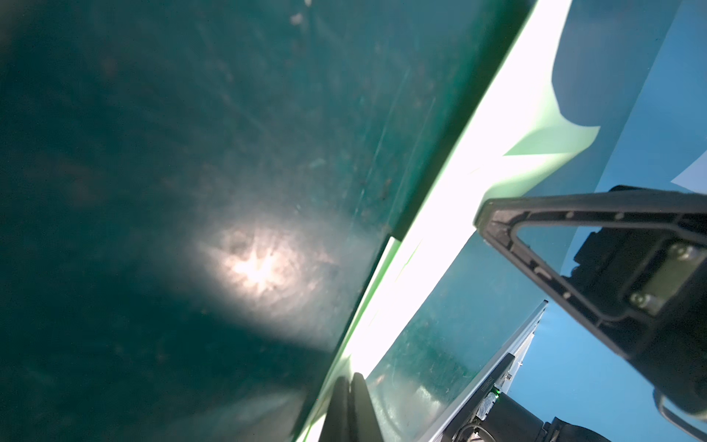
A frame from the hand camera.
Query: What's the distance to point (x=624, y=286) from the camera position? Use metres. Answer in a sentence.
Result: Along the camera's viewing axis, point (x=624, y=286) is 0.103 m out.
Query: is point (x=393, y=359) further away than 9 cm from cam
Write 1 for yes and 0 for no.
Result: 1
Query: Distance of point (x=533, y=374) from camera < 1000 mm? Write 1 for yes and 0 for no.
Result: 1
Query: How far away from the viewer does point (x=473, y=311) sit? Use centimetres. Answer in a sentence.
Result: The distance between the lens and point (x=473, y=311) is 18.1 cm.
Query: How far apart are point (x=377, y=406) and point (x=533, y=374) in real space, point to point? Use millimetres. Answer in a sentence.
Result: Point (x=377, y=406) and point (x=533, y=374) sit about 633 mm from each other.
